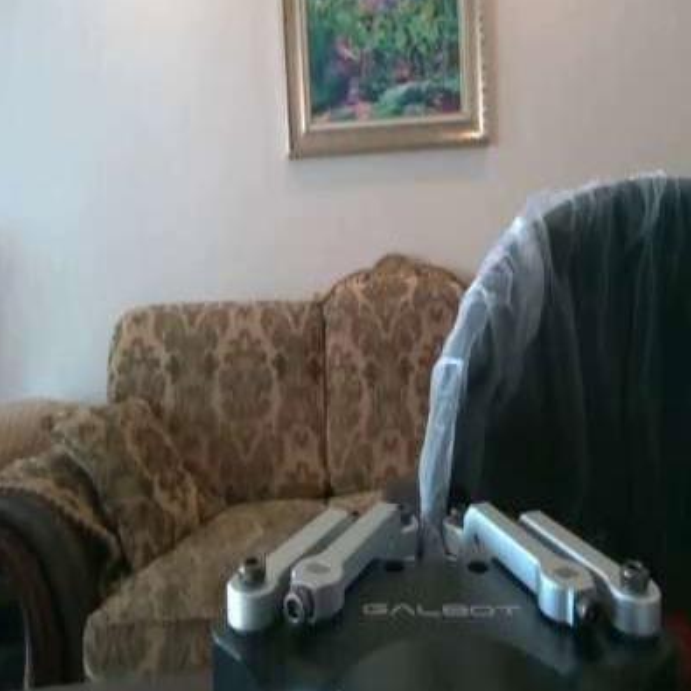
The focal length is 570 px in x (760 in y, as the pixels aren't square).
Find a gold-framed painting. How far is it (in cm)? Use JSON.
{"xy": [380, 2], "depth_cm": 220.1}
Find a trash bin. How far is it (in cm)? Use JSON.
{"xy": [679, 369], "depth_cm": 23.9}
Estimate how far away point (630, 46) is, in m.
2.259
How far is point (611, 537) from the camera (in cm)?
24.6
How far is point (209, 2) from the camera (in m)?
2.192
